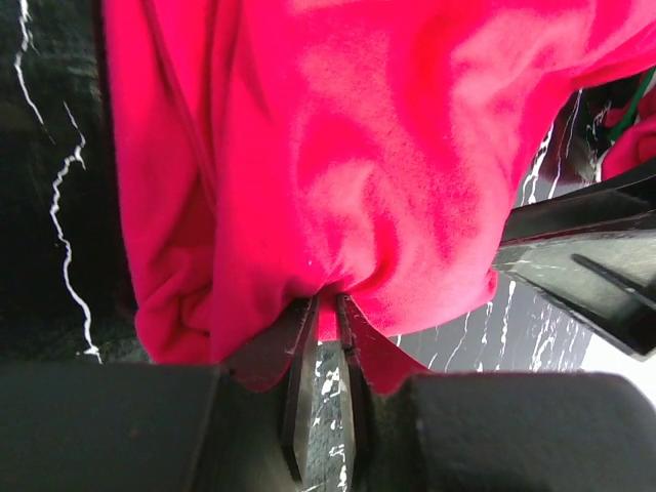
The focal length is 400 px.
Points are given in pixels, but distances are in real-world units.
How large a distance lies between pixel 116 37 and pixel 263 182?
0.047 meters

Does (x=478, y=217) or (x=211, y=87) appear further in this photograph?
(x=478, y=217)

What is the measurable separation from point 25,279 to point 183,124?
54 millimetres

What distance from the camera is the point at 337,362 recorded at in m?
0.193

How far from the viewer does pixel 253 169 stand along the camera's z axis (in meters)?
0.108

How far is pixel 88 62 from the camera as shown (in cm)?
8.9

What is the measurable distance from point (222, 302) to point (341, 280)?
0.130ft

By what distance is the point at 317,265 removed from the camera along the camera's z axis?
11.7 centimetres

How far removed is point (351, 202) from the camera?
12.4 cm

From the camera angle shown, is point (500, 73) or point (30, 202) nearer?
point (30, 202)

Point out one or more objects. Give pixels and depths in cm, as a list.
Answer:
- red t-shirt [359,155]: 12.1 cm

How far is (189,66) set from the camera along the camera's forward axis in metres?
0.098

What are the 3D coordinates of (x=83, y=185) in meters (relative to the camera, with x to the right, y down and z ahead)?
(-0.060, -0.016, 0.096)

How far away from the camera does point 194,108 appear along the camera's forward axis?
0.334ft

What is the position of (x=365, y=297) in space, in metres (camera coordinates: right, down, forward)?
(0.013, 0.017, 0.141)

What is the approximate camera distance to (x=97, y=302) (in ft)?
0.354

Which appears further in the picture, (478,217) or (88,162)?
(478,217)

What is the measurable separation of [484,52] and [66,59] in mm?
118
